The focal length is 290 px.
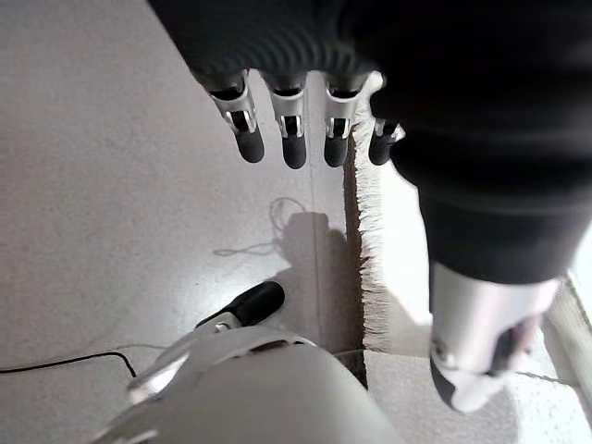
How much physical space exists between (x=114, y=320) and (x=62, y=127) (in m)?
0.39

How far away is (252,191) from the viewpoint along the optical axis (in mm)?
602

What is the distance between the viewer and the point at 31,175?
549 millimetres

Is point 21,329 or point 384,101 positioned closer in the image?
point 384,101

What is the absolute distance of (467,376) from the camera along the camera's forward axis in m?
0.08

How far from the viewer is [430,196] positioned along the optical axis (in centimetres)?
6.6

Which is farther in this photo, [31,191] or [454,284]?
[31,191]

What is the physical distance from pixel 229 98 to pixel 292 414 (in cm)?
14.6

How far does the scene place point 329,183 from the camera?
2.054ft

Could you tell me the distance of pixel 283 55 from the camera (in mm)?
71

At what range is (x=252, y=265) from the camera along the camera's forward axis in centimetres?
59.3

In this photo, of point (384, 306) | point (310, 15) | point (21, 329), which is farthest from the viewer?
point (21, 329)

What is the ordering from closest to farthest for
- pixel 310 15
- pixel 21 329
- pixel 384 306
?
1. pixel 310 15
2. pixel 384 306
3. pixel 21 329

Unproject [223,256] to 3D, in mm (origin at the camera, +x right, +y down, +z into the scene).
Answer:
(-160, 37, 586)

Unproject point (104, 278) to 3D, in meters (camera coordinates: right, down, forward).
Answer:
(-0.376, 0.077, 0.553)

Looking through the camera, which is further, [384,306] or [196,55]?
[384,306]

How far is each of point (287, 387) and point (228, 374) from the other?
0.133 feet

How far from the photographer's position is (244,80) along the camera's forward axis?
0.368ft

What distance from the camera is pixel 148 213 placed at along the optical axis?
57.2 centimetres

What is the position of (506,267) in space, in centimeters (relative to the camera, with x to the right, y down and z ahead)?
(4.4, 0.6, 6.3)

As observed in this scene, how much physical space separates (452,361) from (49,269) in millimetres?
690

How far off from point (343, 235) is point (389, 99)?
1.862 feet

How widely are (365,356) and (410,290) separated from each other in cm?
11.6
